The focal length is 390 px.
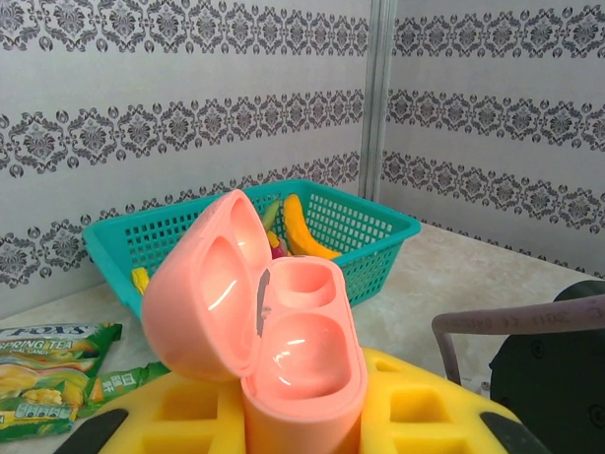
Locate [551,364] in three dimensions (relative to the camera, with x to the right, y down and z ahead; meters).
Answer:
(0.081, 0.045, 0.125)

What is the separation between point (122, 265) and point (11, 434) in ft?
0.713

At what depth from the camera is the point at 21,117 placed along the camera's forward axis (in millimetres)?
429

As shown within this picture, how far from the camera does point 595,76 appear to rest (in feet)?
1.907

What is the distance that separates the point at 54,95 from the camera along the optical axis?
44.5 cm

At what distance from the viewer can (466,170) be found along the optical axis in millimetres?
760

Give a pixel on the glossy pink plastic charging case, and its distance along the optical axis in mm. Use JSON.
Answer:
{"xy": [292, 344], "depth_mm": 75}

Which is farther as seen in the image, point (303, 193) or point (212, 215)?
point (303, 193)

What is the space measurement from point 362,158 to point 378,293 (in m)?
0.448

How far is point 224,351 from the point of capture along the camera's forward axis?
0.182ft

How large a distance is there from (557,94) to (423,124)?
241mm

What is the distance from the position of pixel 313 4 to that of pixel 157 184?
418 millimetres

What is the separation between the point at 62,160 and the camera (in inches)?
18.48

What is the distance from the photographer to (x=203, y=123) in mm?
592

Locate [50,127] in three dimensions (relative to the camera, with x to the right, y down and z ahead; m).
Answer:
(-0.297, -0.117, 0.452)

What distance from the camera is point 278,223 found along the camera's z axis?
0.601 m

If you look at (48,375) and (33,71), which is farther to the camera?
(33,71)

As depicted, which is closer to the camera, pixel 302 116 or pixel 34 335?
pixel 34 335
